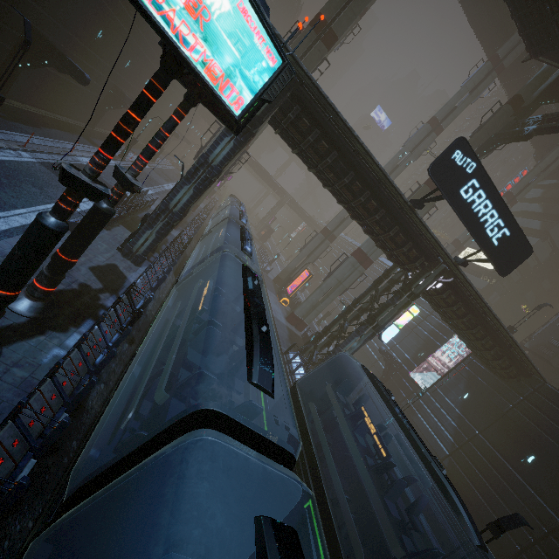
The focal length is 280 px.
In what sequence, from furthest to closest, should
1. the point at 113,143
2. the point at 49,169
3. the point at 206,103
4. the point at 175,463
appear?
the point at 49,169 → the point at 206,103 → the point at 113,143 → the point at 175,463

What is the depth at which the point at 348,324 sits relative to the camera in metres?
19.6

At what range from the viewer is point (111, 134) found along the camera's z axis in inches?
206

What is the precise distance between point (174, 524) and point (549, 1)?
30993 mm

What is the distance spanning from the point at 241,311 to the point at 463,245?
137 ft

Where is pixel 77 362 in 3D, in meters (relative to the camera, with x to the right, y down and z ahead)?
(-5.45, 2.23, 7.54)

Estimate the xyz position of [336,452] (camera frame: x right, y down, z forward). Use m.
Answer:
(2.46, 7.46, 12.02)

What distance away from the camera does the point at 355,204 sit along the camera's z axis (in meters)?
15.0

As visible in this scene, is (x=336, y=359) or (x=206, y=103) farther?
(x=336, y=359)

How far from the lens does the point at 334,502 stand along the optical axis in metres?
8.71

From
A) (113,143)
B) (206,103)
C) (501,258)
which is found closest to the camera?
(113,143)

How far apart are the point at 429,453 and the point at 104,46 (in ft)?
111

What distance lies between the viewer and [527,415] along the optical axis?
65.4ft

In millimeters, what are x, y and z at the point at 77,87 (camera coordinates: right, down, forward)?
(-16899, -16023, 23359)

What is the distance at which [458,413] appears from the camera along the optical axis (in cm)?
2319

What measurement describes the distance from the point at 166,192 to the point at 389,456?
32.1 meters

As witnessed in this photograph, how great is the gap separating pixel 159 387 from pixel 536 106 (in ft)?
113

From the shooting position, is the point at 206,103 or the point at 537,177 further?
the point at 537,177

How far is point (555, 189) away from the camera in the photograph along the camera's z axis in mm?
43719

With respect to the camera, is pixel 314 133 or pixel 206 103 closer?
pixel 206 103

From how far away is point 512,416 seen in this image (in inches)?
808

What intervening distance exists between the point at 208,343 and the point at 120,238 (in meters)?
12.2

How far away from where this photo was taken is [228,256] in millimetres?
11078
